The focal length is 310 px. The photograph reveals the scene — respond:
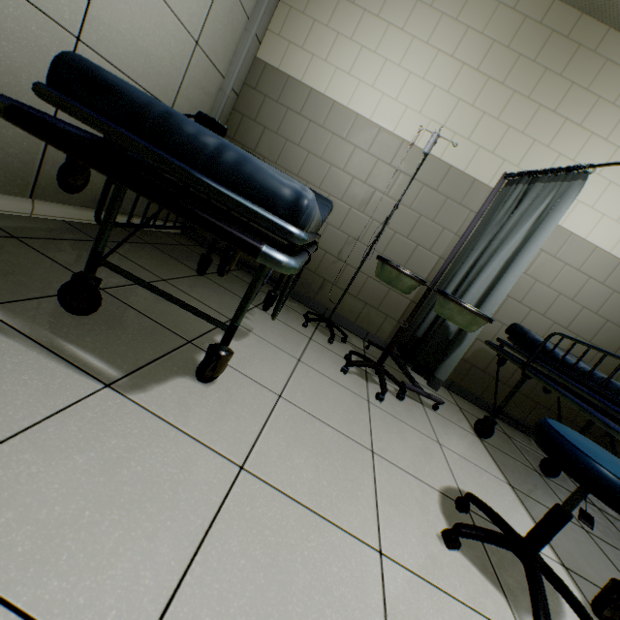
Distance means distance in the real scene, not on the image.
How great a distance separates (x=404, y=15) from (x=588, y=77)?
1642 millimetres

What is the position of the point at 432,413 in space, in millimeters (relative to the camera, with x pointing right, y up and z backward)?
(924, -778, -2338)

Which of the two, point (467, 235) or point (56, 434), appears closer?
point (56, 434)

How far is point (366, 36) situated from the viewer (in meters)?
2.79

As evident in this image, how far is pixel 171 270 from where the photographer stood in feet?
7.23

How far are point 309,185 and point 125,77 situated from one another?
1.65 metres

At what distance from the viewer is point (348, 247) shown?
3.14 m

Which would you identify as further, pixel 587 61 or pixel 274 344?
pixel 587 61

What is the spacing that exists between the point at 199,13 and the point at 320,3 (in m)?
1.30

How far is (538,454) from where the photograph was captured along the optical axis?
9.15ft

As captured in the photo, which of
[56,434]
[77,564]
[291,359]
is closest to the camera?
[77,564]

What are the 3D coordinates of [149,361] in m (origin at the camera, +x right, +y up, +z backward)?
(-0.62, -0.20, -1.20)

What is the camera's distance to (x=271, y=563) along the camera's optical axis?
2.50 ft

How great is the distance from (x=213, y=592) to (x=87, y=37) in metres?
2.42

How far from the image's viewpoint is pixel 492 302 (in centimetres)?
213

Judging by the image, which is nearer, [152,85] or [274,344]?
[274,344]

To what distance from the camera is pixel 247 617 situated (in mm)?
639

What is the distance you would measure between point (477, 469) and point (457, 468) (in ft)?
0.72

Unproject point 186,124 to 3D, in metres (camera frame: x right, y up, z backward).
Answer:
(-0.31, 0.47, -0.79)

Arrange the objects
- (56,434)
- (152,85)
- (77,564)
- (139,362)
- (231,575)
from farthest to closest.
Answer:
(152,85) → (139,362) → (56,434) → (231,575) → (77,564)

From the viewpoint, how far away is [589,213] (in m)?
2.78

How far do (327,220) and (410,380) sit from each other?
1715 millimetres

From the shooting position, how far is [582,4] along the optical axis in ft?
8.11
